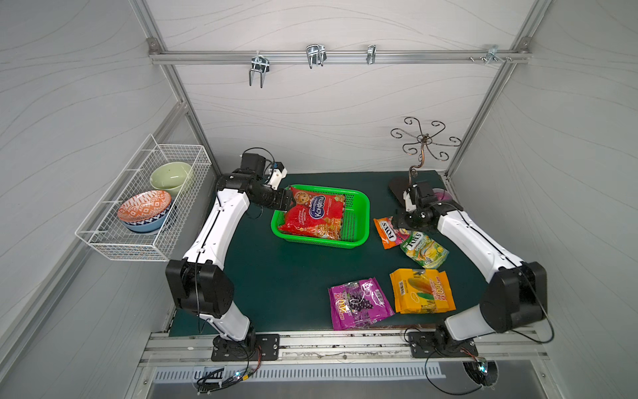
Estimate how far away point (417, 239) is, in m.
0.96
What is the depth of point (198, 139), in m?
1.07
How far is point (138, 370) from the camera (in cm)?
71.8
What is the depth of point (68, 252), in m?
0.53
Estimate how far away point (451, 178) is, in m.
1.28
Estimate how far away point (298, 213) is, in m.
0.96
